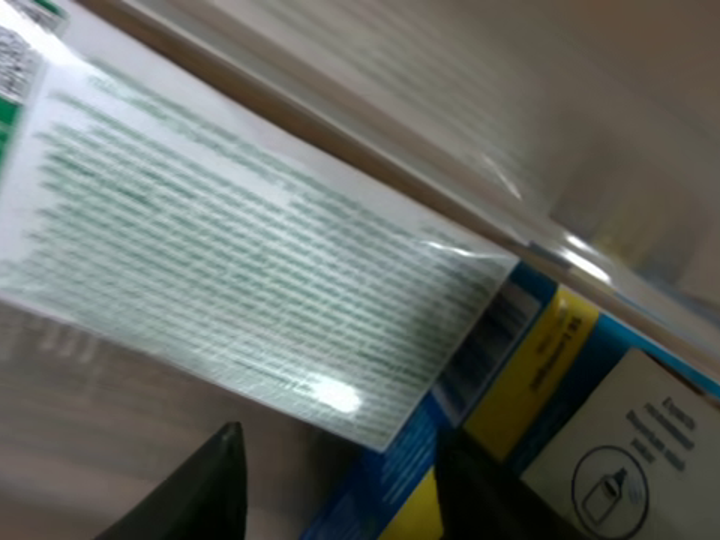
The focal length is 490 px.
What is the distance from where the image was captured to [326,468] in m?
0.136

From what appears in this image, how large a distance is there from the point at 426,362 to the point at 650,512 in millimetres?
44

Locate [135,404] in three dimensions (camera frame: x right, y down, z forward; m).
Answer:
(-0.057, 0.034, 0.122)

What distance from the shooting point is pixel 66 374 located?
0.117m

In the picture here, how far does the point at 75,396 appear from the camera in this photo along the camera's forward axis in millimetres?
119

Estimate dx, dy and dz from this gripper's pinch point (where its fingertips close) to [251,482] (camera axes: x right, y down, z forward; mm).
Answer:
(-29, 24, 39)

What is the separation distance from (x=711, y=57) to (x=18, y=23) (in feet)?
0.491

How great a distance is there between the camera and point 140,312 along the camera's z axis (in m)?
0.086

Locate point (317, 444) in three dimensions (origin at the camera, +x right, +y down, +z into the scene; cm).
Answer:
(-1.2, 4.8, 13.2)

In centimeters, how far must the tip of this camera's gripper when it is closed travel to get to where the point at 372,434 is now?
1.1

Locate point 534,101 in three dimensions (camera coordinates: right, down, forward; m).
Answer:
(0.042, -0.041, 0.118)

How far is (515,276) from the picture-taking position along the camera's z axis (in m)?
0.096

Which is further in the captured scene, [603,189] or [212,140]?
[603,189]

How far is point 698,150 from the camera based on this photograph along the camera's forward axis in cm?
13.1

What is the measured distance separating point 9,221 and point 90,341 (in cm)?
4.8

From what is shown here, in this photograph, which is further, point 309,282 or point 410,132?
point 410,132

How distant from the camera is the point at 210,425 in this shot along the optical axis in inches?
5.04

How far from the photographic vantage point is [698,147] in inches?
5.15

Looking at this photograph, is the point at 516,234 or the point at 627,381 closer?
the point at 627,381

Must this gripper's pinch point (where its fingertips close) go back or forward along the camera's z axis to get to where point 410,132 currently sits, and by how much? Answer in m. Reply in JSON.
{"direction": "forward", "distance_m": 0.020}

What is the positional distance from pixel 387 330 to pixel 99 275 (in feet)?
0.173

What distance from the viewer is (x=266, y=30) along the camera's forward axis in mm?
101

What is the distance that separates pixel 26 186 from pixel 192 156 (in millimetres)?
26

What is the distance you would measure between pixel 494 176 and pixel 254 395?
0.077m

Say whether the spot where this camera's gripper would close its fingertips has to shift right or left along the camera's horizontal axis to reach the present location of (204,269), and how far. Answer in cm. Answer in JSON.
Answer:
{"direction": "left", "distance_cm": 2.6}
